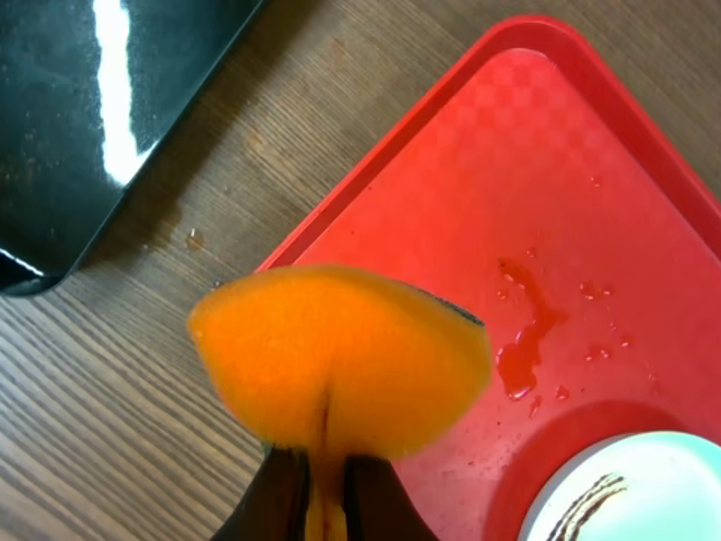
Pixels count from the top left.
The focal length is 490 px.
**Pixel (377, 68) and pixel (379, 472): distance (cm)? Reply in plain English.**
About 26.5 centimeters apart.

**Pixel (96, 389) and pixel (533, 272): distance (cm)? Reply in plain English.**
About 26.8 centimeters apart.

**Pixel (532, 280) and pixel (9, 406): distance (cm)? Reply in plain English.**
About 31.2 centimeters apart.

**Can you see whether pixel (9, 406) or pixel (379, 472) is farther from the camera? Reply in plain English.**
The more distant is pixel (9, 406).

